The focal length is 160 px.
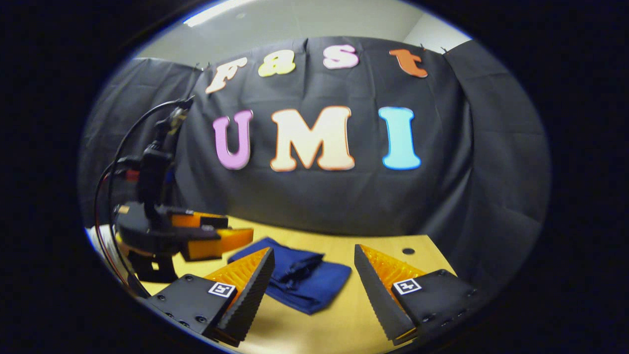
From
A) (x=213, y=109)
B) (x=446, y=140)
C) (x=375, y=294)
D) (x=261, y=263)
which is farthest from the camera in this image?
(x=213, y=109)

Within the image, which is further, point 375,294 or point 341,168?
point 341,168

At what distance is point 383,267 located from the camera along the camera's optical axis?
9.3 centimetres

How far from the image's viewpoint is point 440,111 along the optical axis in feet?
1.59

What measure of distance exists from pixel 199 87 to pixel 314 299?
1560 mm

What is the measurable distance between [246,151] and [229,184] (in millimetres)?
255

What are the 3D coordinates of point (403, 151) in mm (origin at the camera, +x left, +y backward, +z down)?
(-358, -559, -117)

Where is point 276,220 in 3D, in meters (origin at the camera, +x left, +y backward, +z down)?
(0.200, -0.793, 0.261)

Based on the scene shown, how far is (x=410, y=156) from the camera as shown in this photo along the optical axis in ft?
1.81

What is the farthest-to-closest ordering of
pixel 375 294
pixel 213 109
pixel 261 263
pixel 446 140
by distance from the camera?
pixel 213 109 → pixel 446 140 → pixel 261 263 → pixel 375 294

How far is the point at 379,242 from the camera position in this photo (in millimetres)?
590

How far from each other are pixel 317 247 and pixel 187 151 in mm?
1112

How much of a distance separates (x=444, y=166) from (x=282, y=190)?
749 mm

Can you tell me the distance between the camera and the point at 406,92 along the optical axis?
0.55 m

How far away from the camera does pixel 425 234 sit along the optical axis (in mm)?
558

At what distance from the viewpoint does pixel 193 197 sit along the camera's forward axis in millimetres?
934

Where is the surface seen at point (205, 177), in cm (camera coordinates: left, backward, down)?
(74.9, -90.5, 0.3)

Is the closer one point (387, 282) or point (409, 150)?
point (387, 282)

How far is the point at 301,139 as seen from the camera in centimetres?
68.1

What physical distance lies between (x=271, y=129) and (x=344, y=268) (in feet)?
2.41

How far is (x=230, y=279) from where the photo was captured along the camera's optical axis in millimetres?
74

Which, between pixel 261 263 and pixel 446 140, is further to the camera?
pixel 446 140

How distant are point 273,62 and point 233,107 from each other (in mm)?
413
